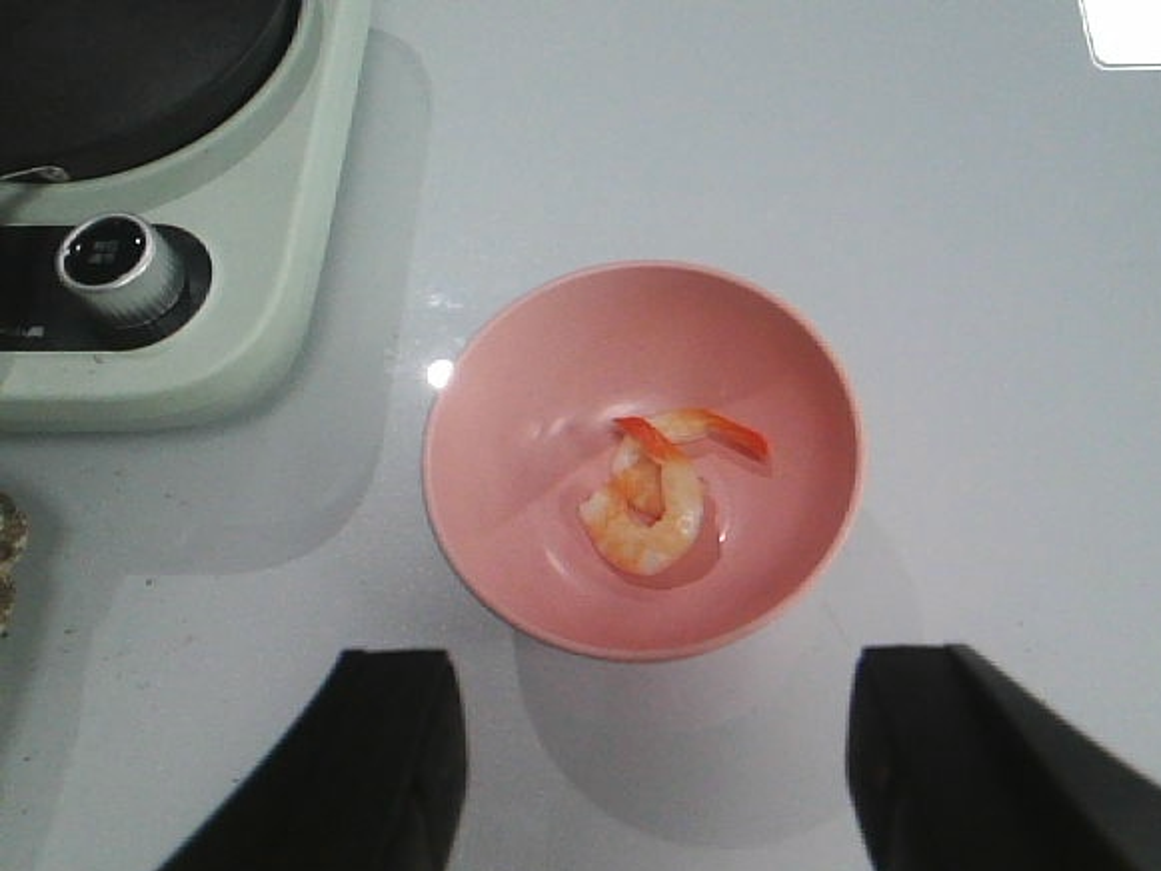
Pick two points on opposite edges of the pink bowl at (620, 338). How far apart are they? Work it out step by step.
True size ≈ 13.3 cm
Opposite edges: (458, 571), (827, 350)
Size in pixels = √((827 − 458)² + (571 − 350)²) = 430 px
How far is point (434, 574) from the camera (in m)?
0.350
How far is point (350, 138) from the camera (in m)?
0.440
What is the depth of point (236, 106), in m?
0.371
